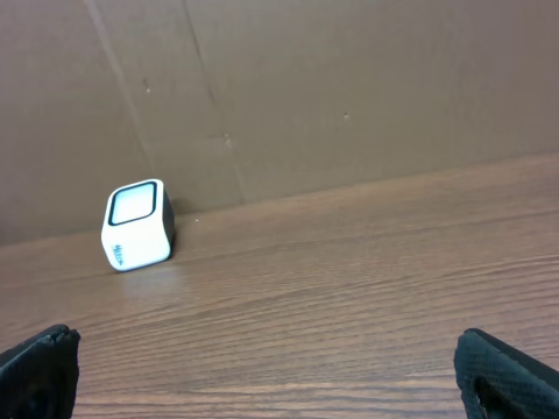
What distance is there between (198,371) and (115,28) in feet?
1.632

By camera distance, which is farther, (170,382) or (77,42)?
(77,42)

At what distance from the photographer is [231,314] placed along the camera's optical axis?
399 millimetres

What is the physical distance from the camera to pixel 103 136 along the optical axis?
0.635 m

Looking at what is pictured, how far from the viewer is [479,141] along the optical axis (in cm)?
56.6

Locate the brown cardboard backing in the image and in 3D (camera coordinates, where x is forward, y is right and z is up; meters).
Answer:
[372, 93], at (0.554, 0.136, 0.170)

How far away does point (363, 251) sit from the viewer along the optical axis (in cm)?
44.5

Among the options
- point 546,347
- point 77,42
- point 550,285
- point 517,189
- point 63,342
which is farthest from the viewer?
point 77,42

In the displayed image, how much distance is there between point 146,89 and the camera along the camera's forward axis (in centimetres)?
58.9

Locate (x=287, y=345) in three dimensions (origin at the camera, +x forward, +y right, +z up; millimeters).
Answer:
(344, 7, -123)

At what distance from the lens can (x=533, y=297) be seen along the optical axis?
32.5 centimetres

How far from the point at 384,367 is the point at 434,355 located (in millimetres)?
40

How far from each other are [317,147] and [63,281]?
437 millimetres

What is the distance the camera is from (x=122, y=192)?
58.0 cm

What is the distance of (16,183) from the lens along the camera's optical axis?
0.702 m

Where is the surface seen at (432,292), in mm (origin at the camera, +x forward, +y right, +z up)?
(359, 145, -79)

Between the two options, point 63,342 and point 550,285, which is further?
point 550,285

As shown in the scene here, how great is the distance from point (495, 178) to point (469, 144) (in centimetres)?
7.2
